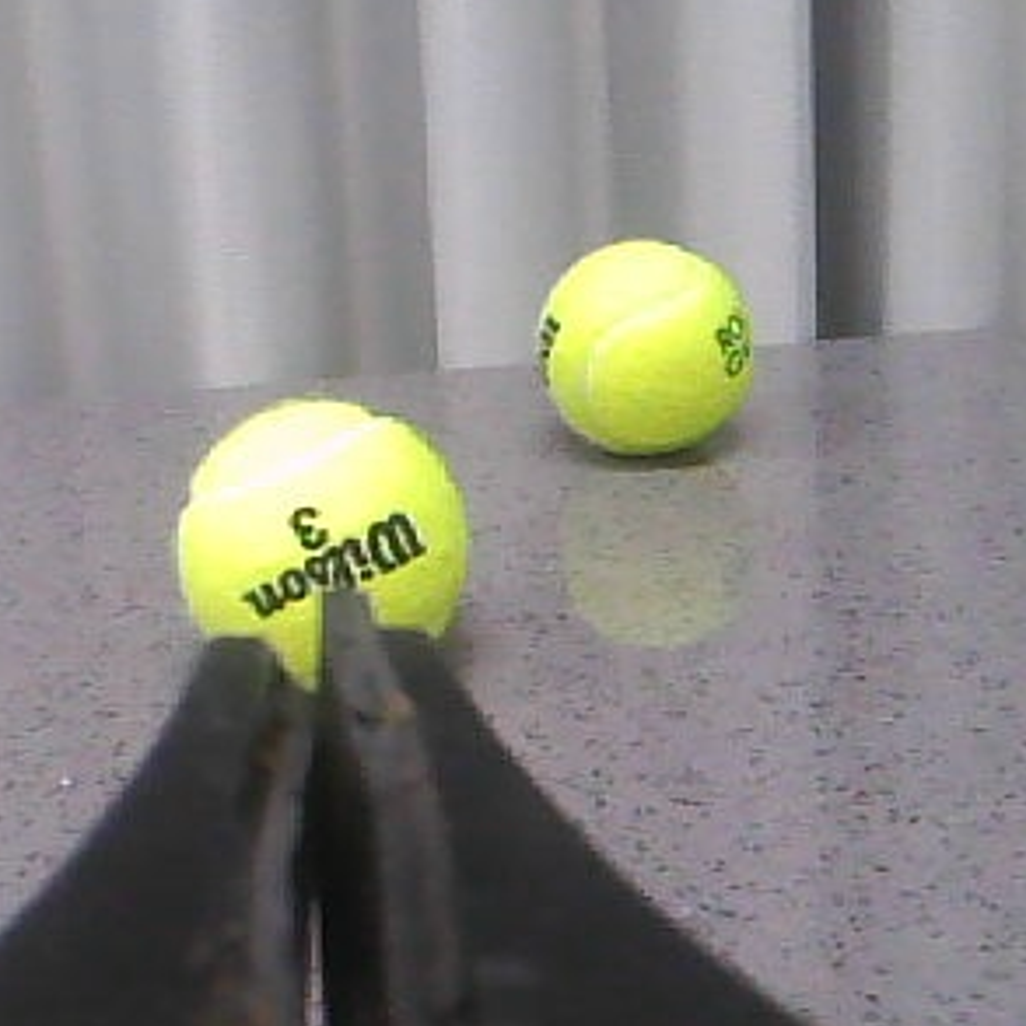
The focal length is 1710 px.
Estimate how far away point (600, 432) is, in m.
0.534
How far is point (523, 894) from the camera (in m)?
0.082
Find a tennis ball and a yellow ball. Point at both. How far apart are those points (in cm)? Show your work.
Tennis ball: at (642, 327), depth ≈ 51.6 cm
Yellow ball: at (316, 498), depth ≈ 37.5 cm
Difference in the image plane ≈ 10.6 cm
Depth difference = 51.6 − 37.5 = 14.1 cm
Total distance = √(difference in the image plane² + depth difference²) = √(10.6² + 14.1²) = 17.6 cm
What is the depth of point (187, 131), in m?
0.652
